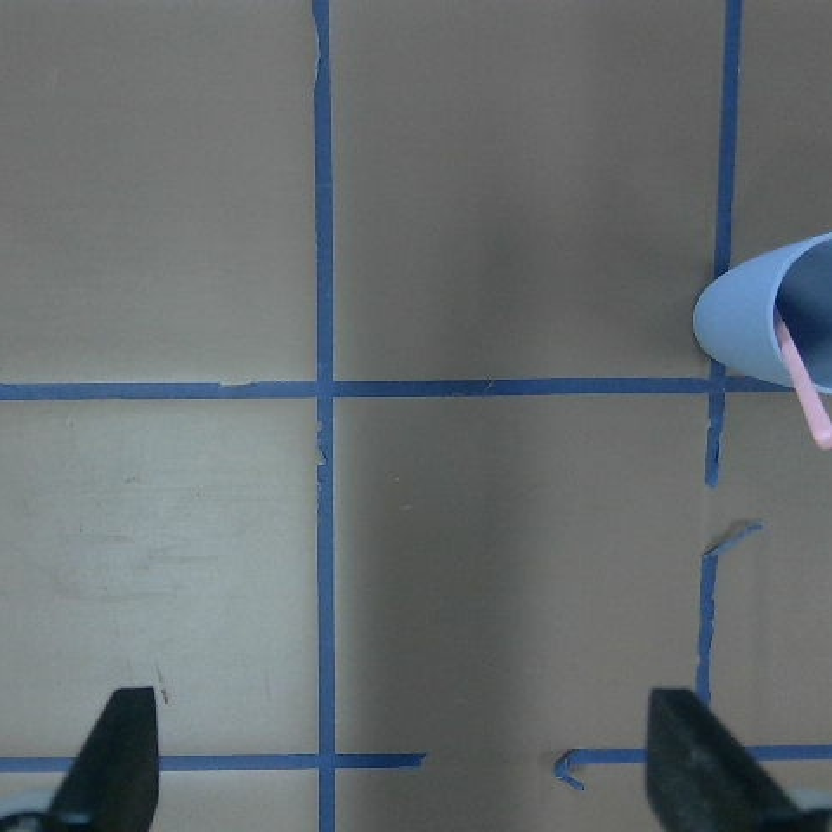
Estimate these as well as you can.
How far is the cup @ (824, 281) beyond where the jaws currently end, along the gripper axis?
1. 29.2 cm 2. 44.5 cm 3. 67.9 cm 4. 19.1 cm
1.
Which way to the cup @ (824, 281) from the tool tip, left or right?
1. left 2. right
2.
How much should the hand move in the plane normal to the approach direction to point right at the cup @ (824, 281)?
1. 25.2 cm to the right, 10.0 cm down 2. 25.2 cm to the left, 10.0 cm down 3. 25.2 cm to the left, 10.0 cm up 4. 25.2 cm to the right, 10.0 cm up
4.
